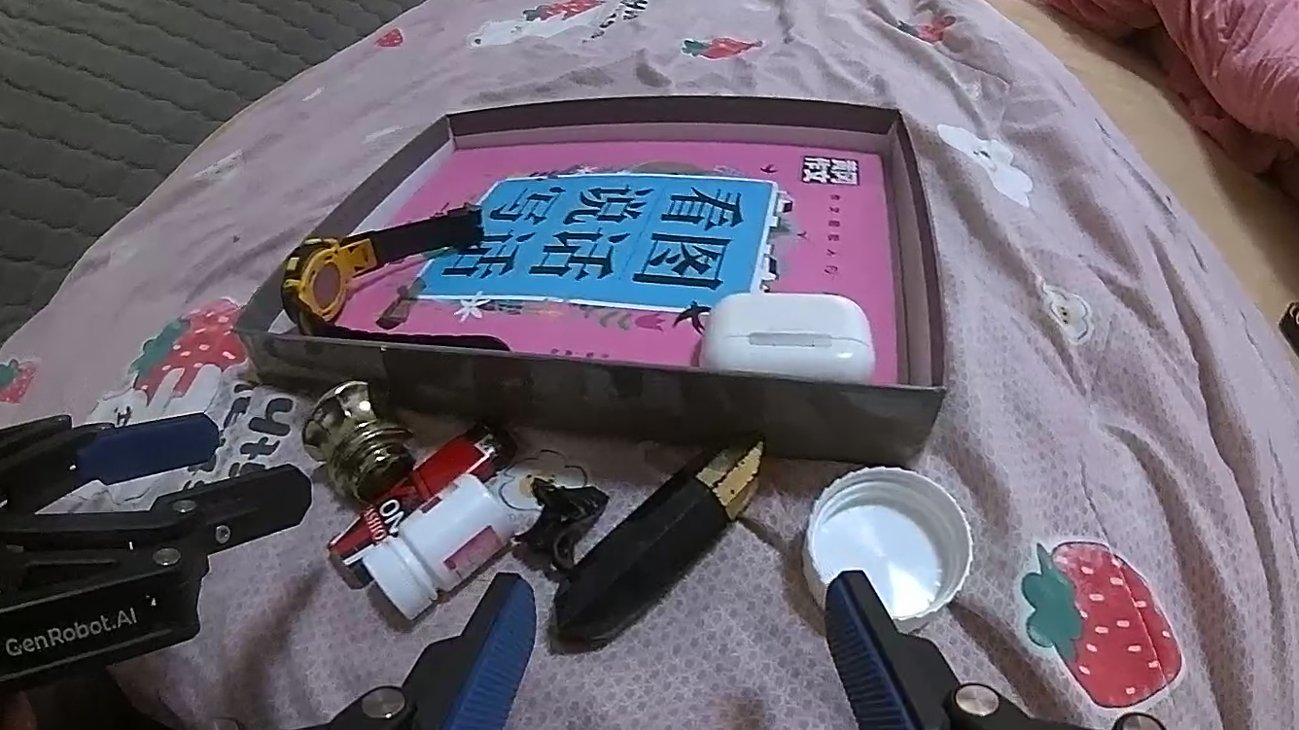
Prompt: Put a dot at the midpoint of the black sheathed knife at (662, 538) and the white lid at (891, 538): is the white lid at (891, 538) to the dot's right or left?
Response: right

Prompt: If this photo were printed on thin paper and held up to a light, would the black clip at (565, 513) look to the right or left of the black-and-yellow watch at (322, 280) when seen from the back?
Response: left

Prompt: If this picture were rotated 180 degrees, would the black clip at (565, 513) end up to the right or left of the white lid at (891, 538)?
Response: right

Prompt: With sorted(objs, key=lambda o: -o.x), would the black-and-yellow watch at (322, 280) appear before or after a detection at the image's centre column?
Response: after

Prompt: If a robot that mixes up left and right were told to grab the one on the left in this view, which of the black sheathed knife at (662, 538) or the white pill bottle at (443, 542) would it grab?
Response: the black sheathed knife

